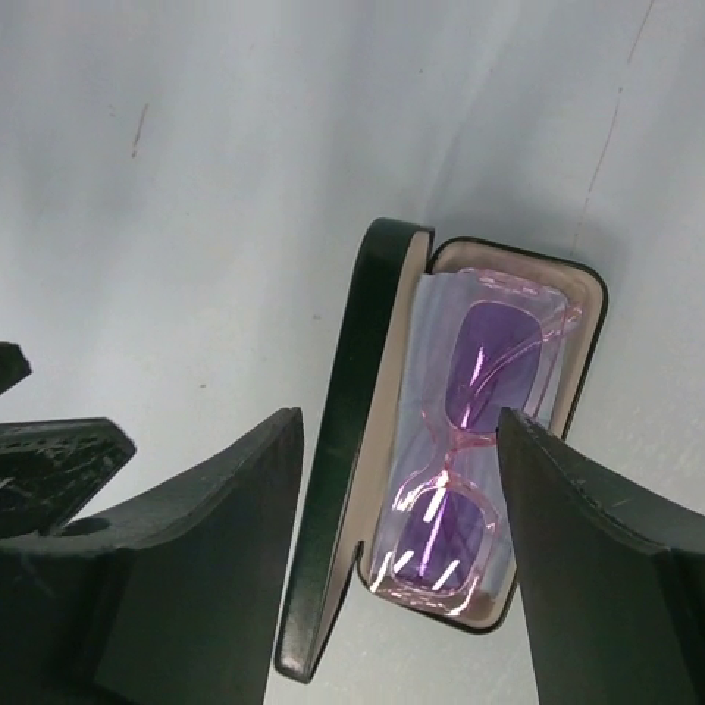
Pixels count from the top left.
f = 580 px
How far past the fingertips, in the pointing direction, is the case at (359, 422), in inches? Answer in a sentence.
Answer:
The along-axis distance from the fingertips to the case at (359, 422) works out to 0.5 inches.
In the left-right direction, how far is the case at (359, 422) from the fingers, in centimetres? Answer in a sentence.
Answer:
Lining my fingers up with the case at (359, 422) takes a sideways move of 1.2 centimetres left.
